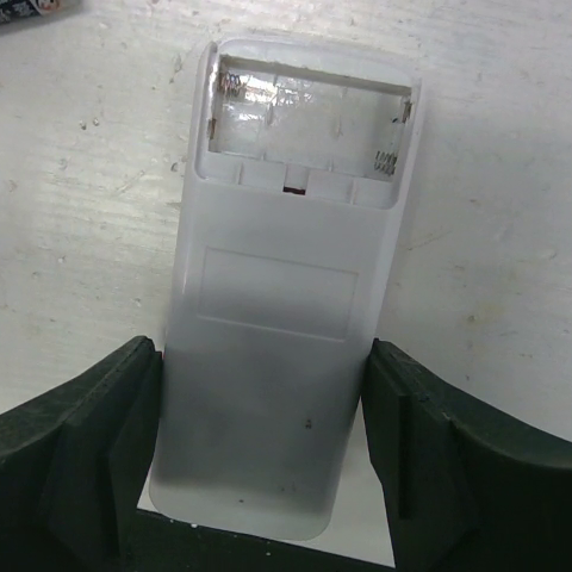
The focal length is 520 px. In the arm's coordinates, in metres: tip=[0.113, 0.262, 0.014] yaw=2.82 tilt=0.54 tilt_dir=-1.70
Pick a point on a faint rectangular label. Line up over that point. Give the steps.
Faint rectangular label: pixel (266, 292)
Where the gripper would land: (261, 348)
Error right in the picture ≈ 0.003 m
Error up in the picture ≈ 0.023 m
Picture right, in the arm's axes = (cos(yaw), sin(yaw)) = (cos(2.82), sin(2.82)) = (-0.949, 0.316)
Picture up, in the arm's axes = (-sin(yaw), cos(yaw)) = (-0.316, -0.949)
Move = error right × picture right + error up × picture up = 0.003 × (-0.949, 0.316) + 0.023 × (-0.316, -0.949) = (-0.010, -0.021) m
Goal = tip + move = (0.113, 0.262) + (-0.010, -0.021) = (0.103, 0.241) m
Length of the move = √((-0.010)² + (-0.021)²) = 0.023 m
Lined up to begin with (within 0.02 m)? 0.023 ≥ 0.02, so no
